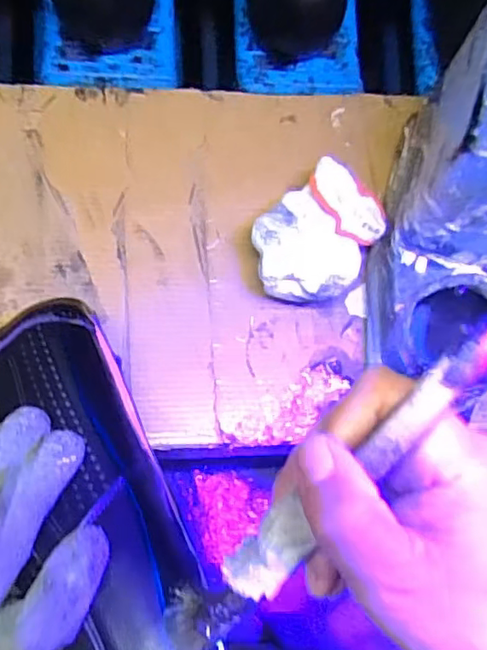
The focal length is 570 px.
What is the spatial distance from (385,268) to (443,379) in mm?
222

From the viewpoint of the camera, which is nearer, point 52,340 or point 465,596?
point 465,596

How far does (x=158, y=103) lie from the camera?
1.381ft

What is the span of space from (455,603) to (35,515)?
16.2 centimetres

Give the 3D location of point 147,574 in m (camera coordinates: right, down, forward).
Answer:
(-0.039, 0.100, 0.210)

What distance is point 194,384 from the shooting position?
0.359 m

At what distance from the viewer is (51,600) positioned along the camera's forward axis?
19.2 cm

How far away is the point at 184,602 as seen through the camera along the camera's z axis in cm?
20.3

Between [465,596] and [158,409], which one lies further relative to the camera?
[158,409]

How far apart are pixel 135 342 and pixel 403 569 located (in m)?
0.241

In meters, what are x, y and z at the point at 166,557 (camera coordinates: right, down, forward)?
(-0.032, 0.096, 0.217)

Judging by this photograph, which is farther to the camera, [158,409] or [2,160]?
[2,160]

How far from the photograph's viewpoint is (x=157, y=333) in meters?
0.367

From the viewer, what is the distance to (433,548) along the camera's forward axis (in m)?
0.163

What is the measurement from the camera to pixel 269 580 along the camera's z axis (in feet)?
0.579

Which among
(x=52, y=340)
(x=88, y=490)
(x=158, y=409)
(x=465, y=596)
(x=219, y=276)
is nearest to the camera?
(x=465, y=596)

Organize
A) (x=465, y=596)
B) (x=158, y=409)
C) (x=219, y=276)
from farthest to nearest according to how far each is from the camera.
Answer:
(x=219, y=276) > (x=158, y=409) > (x=465, y=596)

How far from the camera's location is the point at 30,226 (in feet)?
1.250

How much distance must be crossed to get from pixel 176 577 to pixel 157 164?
0.280m

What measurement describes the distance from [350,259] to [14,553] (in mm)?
255

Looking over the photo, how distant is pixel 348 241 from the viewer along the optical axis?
14.72 inches

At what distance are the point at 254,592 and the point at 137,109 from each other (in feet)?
1.105

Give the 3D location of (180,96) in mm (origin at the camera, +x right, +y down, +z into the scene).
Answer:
(-43, -141, 425)
